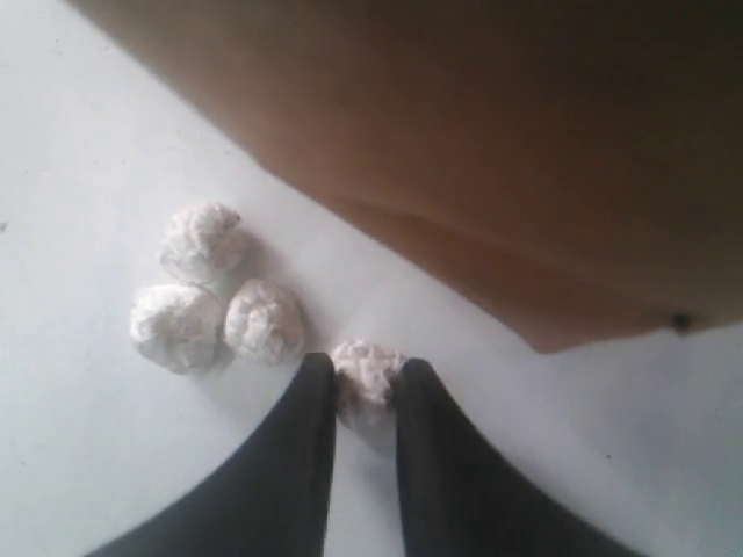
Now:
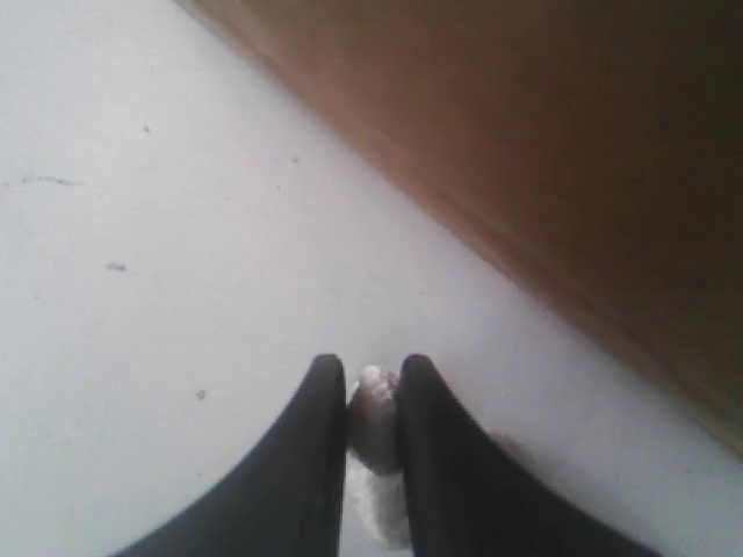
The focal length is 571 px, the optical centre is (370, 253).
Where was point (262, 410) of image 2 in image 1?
[48, 247]
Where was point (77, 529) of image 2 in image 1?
out of view
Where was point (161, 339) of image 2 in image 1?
out of view
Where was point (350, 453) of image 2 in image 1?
on the gripper
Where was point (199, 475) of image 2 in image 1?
out of view
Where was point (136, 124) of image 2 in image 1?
out of view
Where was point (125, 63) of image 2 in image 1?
out of view
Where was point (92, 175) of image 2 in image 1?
out of view
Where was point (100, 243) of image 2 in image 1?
out of view
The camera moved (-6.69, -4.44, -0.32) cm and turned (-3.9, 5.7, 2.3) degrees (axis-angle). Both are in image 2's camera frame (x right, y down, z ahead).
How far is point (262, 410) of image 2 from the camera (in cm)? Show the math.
Same point in image 1: (48, 247)
Lens distortion: small
Corrected for the turn = (48, 247) rotated by (3.9, -5.7, -2.3) degrees = (-33, 221)
Disparity in x = -33 − 262 = -295 px
Pixels from centre = -33 − 370 = -403 px
Depth = (focal length × move right − pixels from centre × move ahead) ÷ disparity = (571 × (-6.69) − (-403) × (-0.32)) ÷ (-295) = (-3819.99 − 128.96) ÷ (-295) = -3948.95 ÷ (-295) = 13.4 cm
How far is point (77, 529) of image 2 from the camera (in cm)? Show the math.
Same point in image 1: out of view, so can't triangulate
Depth by eye ≈ 13.2 cm
